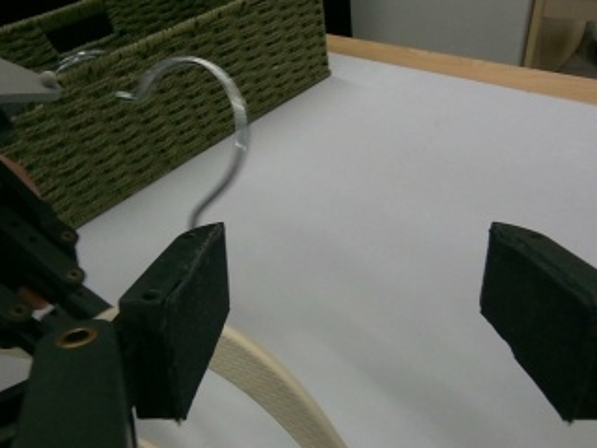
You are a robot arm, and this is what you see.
the basket @ (x=206, y=92) observed depth: 15.9 inches
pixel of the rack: can't see any rack
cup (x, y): not in this picture
